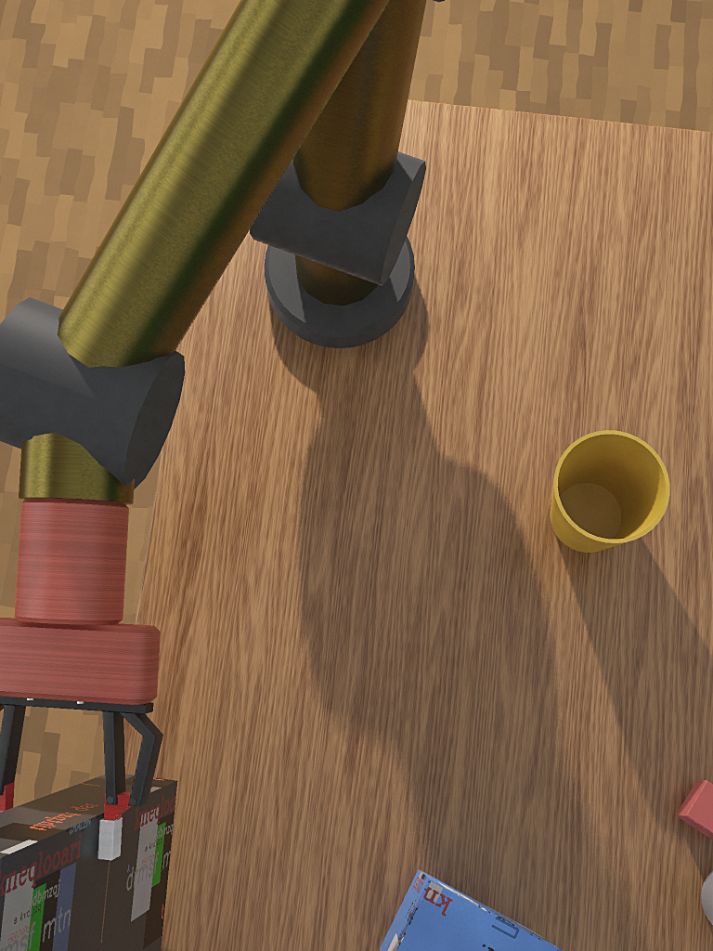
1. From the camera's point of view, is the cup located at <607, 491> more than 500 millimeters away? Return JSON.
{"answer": true}
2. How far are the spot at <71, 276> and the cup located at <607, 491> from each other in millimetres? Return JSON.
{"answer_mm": 1159}
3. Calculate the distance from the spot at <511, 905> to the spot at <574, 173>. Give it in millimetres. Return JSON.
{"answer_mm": 618}
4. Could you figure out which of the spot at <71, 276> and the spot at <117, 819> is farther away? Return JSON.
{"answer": "spot at <71, 276>"}
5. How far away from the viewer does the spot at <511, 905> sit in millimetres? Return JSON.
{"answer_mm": 1007}
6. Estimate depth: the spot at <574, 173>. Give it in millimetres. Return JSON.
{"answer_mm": 1158}
